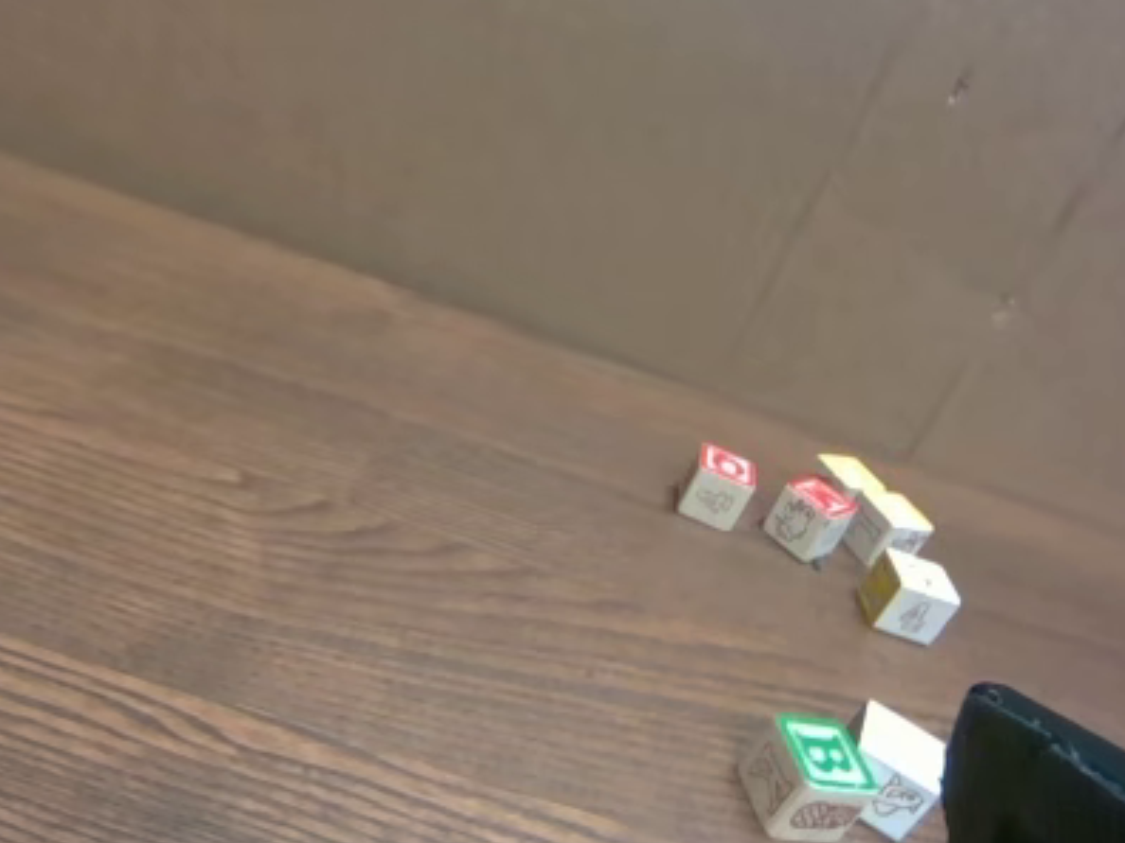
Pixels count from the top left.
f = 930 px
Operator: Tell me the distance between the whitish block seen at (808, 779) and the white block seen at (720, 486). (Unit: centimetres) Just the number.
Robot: 18.6
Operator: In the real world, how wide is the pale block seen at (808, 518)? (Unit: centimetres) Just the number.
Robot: 3.7
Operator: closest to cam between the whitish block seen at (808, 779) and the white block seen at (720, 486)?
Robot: whitish block
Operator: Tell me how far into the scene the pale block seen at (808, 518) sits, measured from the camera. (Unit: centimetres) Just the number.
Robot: 47.6
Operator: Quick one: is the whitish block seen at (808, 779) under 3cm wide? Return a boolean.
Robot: false
